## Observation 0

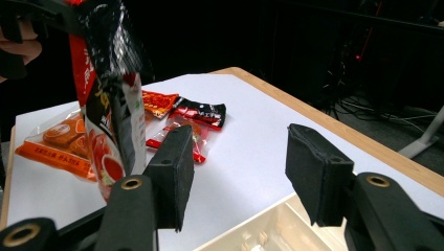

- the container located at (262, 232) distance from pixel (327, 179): 20.7 centimetres.
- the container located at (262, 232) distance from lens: 25.1 centimetres.
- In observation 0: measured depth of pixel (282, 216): 25.3 centimetres.
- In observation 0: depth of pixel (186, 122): 42.8 centimetres.
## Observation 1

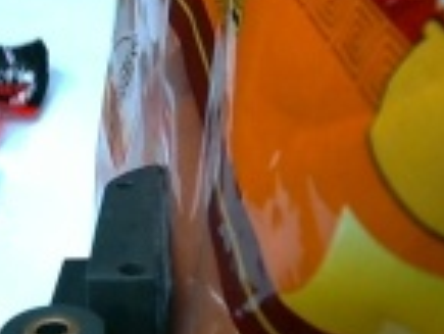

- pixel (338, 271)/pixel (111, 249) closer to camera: Pixel (338, 271).
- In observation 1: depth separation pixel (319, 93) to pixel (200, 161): 2.7 centimetres.
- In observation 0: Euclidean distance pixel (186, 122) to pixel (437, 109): 204.4 centimetres.
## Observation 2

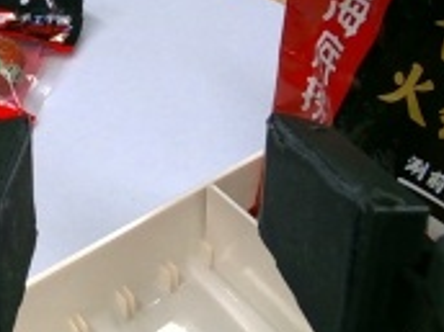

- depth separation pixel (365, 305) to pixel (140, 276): 18.2 centimetres.
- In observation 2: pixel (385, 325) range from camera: 8.0 centimetres.
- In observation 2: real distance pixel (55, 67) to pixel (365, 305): 36.7 centimetres.
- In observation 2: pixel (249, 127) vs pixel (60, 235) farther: Pixel (249, 127).
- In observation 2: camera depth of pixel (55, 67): 40.4 centimetres.
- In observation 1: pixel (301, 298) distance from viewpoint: 6.3 centimetres.
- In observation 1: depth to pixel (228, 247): 7.6 centimetres.
